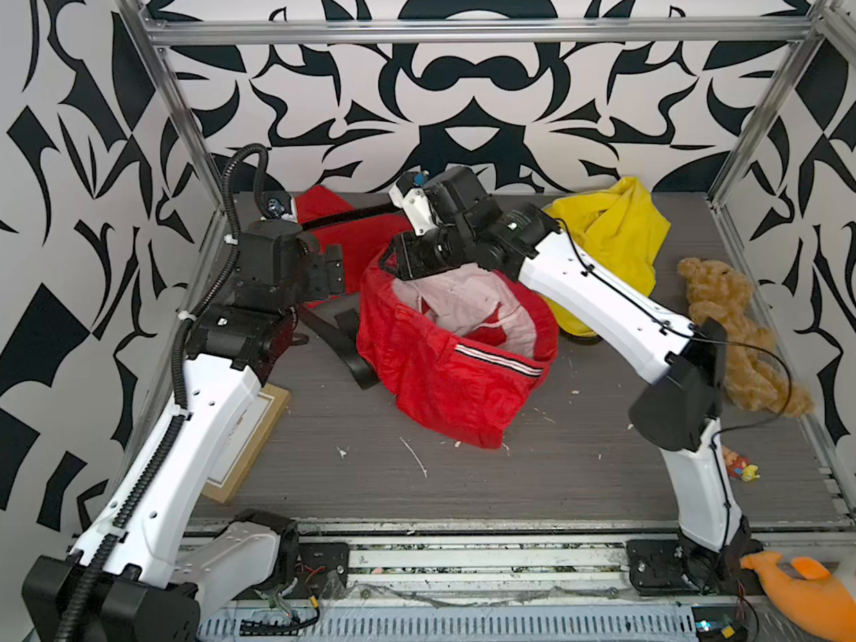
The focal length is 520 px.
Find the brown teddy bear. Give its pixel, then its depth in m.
(716, 291), 0.973 m
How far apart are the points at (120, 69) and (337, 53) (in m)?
0.365
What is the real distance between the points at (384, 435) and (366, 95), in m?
0.659
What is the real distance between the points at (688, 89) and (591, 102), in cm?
19.0
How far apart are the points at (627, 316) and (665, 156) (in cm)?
78.3
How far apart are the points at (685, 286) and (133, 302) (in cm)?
103.6
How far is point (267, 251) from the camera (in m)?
0.533
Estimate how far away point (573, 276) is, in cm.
55.9
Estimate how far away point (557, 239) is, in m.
0.577
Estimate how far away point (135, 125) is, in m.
0.948
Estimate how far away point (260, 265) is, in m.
0.541
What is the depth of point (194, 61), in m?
0.998
